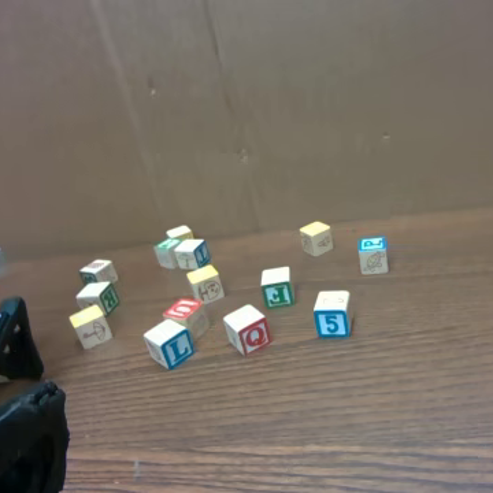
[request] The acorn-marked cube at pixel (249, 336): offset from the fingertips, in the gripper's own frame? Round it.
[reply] left: 5cm, down: 17cm and forward: 26cm
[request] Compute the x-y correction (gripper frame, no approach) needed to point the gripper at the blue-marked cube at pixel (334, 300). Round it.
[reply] right: 3cm and down: 14cm
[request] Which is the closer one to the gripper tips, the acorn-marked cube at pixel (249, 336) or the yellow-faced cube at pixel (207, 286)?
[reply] the acorn-marked cube
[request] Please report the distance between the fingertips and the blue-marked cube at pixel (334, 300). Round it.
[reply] 31cm
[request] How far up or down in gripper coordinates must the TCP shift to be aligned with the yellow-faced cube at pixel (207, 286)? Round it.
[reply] down: 17cm
